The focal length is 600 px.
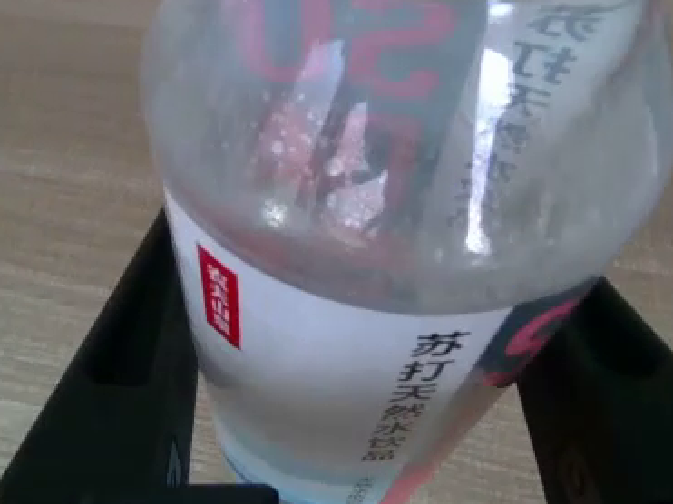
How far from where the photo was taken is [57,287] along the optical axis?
0.777 ft

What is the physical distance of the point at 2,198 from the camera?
0.261 m

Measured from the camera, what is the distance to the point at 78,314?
0.757 ft

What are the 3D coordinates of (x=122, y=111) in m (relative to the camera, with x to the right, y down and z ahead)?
(-0.116, -0.076, 0.308)

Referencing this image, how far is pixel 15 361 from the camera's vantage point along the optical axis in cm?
21.5

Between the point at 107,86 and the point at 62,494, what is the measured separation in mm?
297

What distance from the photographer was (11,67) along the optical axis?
0.319 m

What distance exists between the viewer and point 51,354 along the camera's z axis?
0.716ft

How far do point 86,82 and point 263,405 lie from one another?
0.946 feet

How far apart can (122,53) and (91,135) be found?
74mm

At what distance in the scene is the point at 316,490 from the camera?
11.2cm

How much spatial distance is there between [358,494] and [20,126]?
0.269 metres

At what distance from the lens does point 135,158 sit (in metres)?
0.287

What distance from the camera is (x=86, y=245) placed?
0.826ft

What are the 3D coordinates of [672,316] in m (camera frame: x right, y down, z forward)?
(0.149, 0.028, 0.275)

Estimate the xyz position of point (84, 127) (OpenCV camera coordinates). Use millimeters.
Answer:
(-132, -65, 297)
